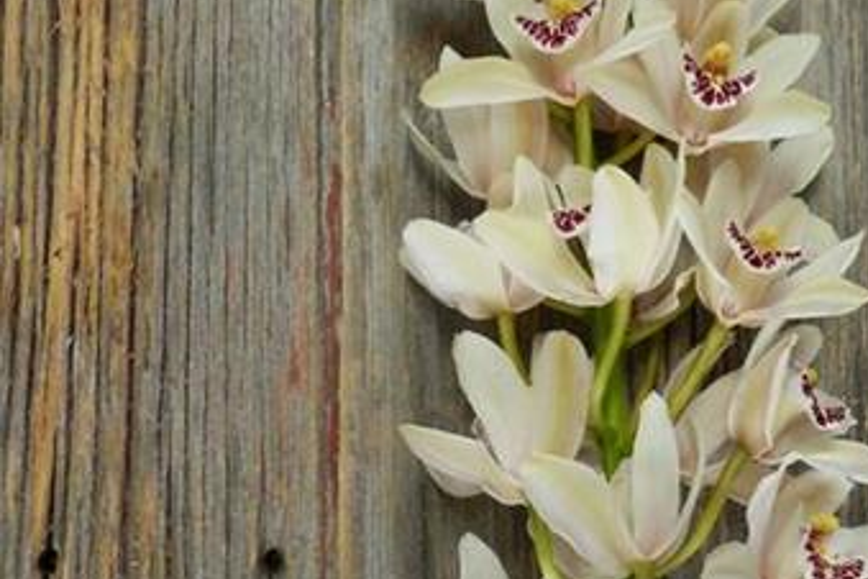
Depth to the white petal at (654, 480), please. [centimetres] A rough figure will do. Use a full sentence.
The distance between the camera and the white petal at (654, 480) comes out to 97cm.

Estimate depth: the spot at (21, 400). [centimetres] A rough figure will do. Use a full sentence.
The spot at (21, 400) appears at a camera distance of 106cm.

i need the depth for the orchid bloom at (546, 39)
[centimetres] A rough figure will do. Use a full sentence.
The distance between the lens and the orchid bloom at (546, 39) is 100cm.

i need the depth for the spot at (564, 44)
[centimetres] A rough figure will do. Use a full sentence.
The camera sees the spot at (564, 44) at a depth of 100cm.

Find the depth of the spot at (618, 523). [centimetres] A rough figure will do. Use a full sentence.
Relative to the camera, the spot at (618, 523) sits at a depth of 98cm.

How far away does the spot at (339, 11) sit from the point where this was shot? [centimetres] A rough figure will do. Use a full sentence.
The depth of the spot at (339, 11) is 108cm.

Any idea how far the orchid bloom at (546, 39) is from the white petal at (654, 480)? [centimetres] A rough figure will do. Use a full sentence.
Taking depth into account, the orchid bloom at (546, 39) and the white petal at (654, 480) are 15cm apart.

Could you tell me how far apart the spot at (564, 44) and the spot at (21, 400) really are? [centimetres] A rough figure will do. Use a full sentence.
The spot at (564, 44) and the spot at (21, 400) sit about 23cm from each other.

